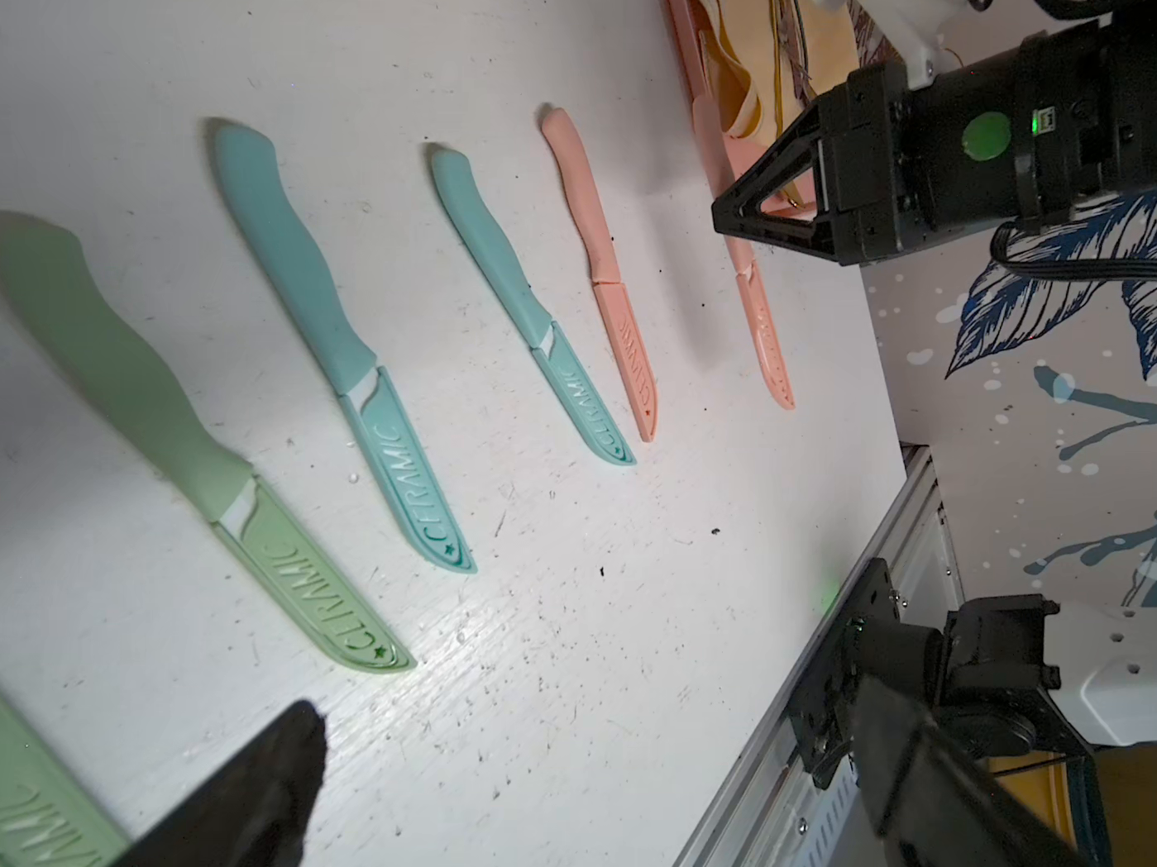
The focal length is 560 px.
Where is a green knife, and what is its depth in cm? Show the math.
Position in the image: (483, 237)
Endpoints: (435, 148), (612, 462)
Size in the image = √((612 - 435)² + (462 - 148)²) = 360 px
True size ≈ 16.1 cm
Depth = focal length · true size / size in the image = 560 · 16.1 / 360 = 25.0 cm
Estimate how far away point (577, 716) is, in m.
0.265
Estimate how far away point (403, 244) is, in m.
0.228
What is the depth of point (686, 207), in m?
0.371
